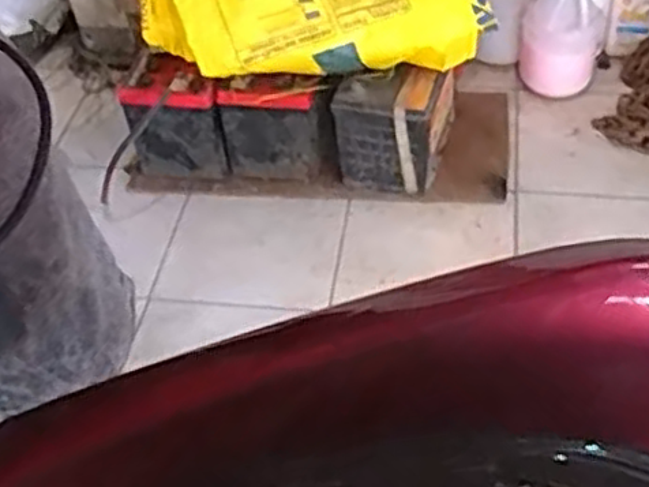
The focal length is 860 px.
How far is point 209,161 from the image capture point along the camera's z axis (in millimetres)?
1563

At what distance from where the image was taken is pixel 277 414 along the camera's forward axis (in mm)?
316

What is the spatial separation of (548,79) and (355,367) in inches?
55.86

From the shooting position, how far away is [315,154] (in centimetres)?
152.5

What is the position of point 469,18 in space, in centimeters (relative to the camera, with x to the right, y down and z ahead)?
(23.9, -37.1, 137.6)

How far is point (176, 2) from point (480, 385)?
117.8 centimetres

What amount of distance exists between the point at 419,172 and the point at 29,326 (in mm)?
894

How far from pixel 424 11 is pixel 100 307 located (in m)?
0.799

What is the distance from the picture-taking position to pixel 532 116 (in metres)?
1.680

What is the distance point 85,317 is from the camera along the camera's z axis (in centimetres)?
79.7

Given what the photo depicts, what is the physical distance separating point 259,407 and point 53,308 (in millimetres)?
479

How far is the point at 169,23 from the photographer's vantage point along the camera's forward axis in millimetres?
1411

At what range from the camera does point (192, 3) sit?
1.366 m

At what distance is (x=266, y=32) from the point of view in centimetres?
134.9

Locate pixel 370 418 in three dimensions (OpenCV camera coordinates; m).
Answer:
(0.017, 0.061, 0.308)

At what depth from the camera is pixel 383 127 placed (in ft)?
4.678

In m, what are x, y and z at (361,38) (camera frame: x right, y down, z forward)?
(0.061, -0.331, 1.363)
